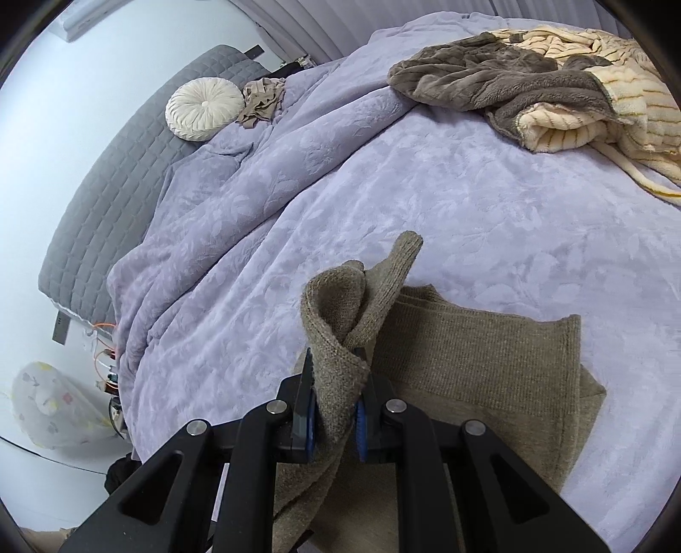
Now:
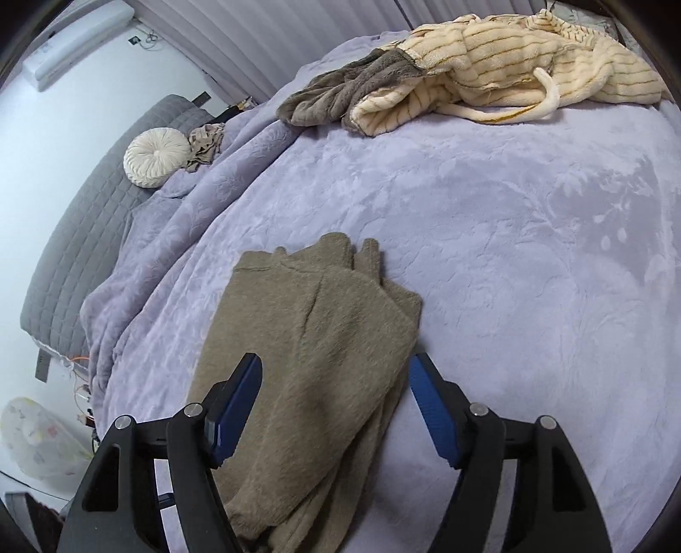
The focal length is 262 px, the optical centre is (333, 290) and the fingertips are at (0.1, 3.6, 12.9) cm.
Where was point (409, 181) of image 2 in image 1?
[603, 247]
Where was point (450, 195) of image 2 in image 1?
[636, 283]
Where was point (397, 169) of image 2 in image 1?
[589, 224]
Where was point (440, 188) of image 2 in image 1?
[632, 272]
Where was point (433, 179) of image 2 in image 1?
[625, 257]
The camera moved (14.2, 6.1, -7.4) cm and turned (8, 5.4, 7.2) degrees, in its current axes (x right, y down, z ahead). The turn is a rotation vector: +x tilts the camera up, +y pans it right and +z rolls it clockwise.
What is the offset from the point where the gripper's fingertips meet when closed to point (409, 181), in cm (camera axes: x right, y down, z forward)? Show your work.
In image 1: (603, 247)
Lens distortion: too large to triangulate
Depth: about 23.3 cm
Right of the camera: about 7.4 cm
Down from the camera: about -10.7 cm
From the fingertips = (right, down, depth) - fingertips = (7.4, -10.7, 23.3) - (0.1, 3.6, 12.9) = (7.3, -14.3, 10.4) cm
Between the fingers? no
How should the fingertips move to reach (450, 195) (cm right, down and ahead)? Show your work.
In image 1: (636, 283)
Lens distortion: too large to triangulate
Depth: about 20.1 cm
Right of the camera: about 10.1 cm
Down from the camera: about -8.3 cm
From the fingertips = (right, down, depth) - fingertips = (10.1, -8.3, 20.1) - (0.1, 3.6, 12.9) = (10.0, -11.9, 7.2) cm
Between the fingers? no
